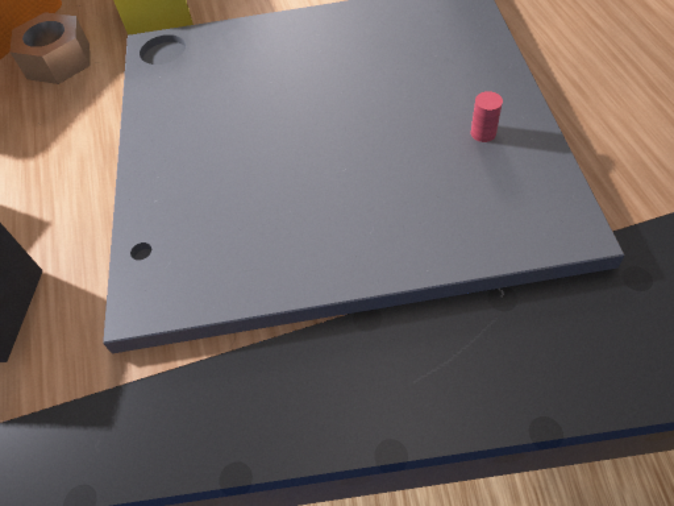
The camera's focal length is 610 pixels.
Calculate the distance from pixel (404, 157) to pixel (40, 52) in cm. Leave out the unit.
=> 19
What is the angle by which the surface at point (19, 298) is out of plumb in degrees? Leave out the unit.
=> 0
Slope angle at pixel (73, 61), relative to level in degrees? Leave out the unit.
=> 90
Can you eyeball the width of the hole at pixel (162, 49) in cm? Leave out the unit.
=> 2
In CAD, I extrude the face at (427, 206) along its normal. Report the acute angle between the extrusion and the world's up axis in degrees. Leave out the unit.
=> 0
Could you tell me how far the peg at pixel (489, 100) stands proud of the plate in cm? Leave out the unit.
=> 2
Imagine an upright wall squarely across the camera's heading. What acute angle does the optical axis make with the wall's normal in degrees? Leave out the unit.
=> 55
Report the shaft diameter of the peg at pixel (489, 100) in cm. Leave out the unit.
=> 1
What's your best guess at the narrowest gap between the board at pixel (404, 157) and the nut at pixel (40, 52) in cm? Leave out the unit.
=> 2
